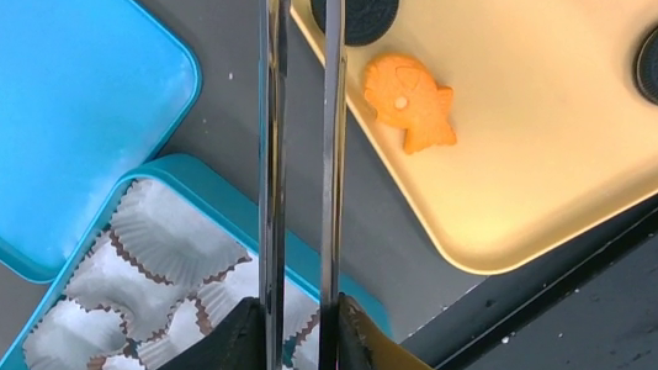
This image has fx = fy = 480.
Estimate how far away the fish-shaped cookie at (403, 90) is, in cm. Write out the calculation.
Actual span ≈ 6.0 cm
Edges: (376, 58), (447, 143)
Span in the image = sqrt((447 - 376)^2 + (143 - 58)^2) = 111 px
Distance from the camera = focal length * actual span / span in the image = 480 * 6.0 / 111 = 25.9 cm
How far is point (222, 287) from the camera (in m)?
0.288
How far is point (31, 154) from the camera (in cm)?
30.0
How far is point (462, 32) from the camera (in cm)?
25.3
